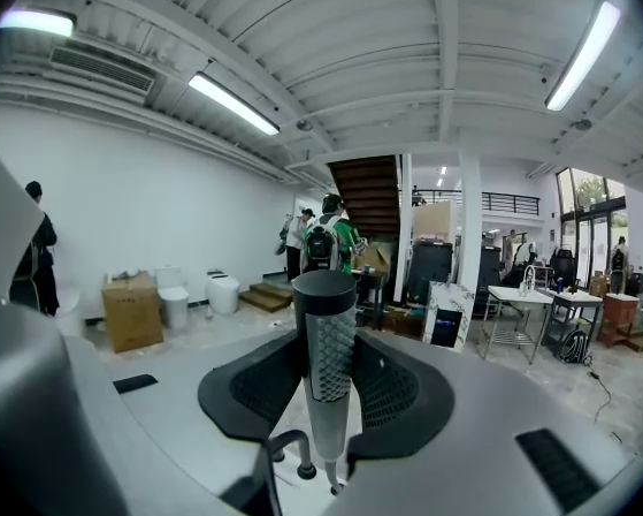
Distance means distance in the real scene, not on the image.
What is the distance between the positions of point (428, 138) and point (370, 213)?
2.146m

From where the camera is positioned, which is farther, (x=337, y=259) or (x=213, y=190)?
(x=213, y=190)

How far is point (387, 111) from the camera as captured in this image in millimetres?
1696

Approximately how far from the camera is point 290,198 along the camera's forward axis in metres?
4.364

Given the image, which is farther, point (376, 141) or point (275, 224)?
point (275, 224)

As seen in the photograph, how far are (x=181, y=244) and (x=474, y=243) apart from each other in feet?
13.358

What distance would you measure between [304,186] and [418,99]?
369.9 cm

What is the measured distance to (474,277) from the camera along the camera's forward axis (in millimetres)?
1724

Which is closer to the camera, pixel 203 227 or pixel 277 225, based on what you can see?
pixel 203 227

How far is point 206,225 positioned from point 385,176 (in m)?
3.387

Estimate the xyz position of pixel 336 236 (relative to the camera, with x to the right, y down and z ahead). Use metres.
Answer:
(0.123, -0.174, 1.409)

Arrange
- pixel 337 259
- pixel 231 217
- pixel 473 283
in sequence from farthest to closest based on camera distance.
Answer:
1. pixel 231 217
2. pixel 473 283
3. pixel 337 259

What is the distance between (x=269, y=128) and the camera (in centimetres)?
177.2

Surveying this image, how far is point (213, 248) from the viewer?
9.014 ft

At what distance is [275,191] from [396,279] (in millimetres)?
3220

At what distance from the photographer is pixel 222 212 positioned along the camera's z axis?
2.809 meters

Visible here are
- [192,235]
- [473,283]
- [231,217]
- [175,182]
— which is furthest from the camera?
[231,217]

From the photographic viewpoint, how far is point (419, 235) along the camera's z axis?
368.8 cm

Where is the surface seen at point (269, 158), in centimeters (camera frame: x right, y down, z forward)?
(-109.3, -206.5, 322.6)

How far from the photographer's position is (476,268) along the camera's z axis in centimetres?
171.0

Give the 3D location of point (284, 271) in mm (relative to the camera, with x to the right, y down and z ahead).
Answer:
(-959, 351, 4490)

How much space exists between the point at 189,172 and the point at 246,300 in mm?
2365

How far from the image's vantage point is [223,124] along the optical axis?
2082 mm
